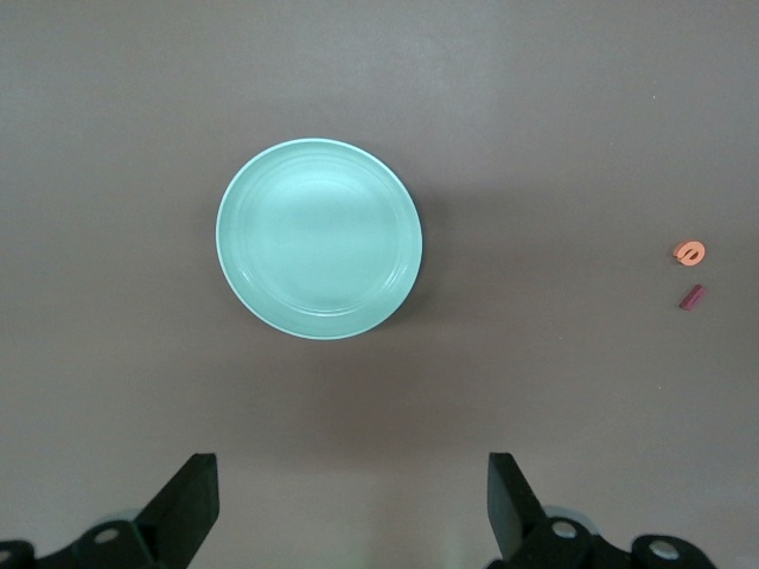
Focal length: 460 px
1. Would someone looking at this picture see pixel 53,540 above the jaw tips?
No.
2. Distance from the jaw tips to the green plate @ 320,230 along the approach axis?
302 millimetres.
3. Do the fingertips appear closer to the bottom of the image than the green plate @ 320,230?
Yes.
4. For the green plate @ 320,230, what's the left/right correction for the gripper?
Left by 52 millimetres.
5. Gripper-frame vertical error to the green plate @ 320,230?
Up by 95 millimetres.
